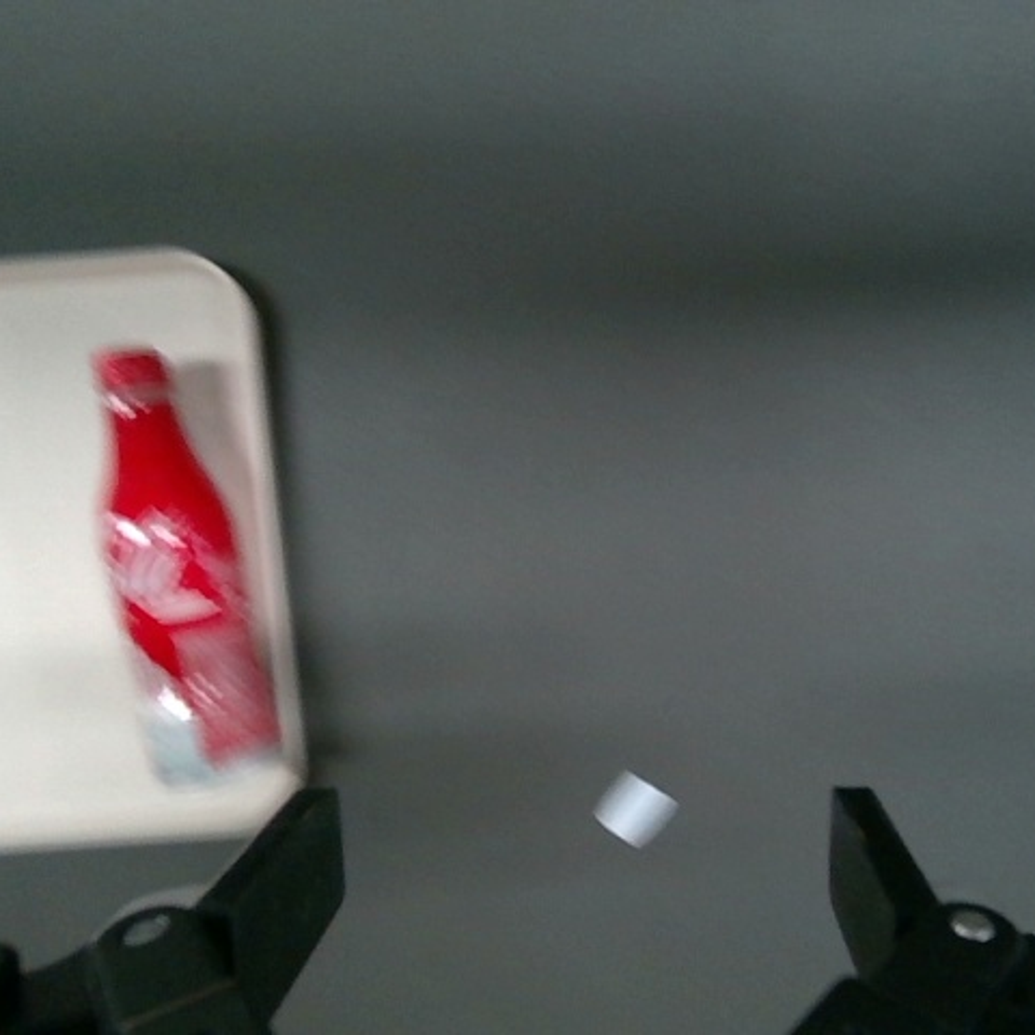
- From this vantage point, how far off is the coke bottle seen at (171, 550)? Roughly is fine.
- 34 cm
